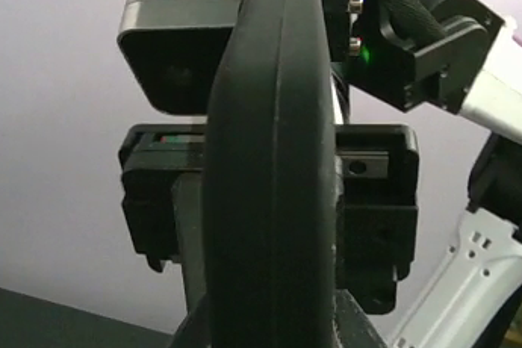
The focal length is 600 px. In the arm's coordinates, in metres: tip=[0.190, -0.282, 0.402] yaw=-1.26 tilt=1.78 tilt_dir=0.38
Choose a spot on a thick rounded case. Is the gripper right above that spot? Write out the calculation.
Thick rounded case: at (270, 205)
Spot straight below the gripper: below the picture
Gap right in the picture ≈ -0.010 m
Gap up in the picture ≈ -0.025 m, ignoring height (the point only appears above the landing spot because of the viewpoint)
Picture right, in the arm's axes = (cos(yaw), sin(yaw)) = (cos(-1.26), sin(-1.26)) = (0.306, -0.952)
Picture up, in the arm's axes = (-sin(yaw), cos(yaw)) = (0.952, 0.306)
Move = gap right × picture right + gap up × picture up = -0.010 × (0.306, -0.952) + (-0.025) × (0.952, 0.306) = (-0.027, 0.002) m
Target = tip + move = (0.190, -0.282) + (-0.027, 0.002) = (0.163, -0.280) m
Length of the move = √((-0.027)² + 0.002²) = 0.027 m
Lined up (within 0.02 m)? 0.027 ≥ 0.02, so no
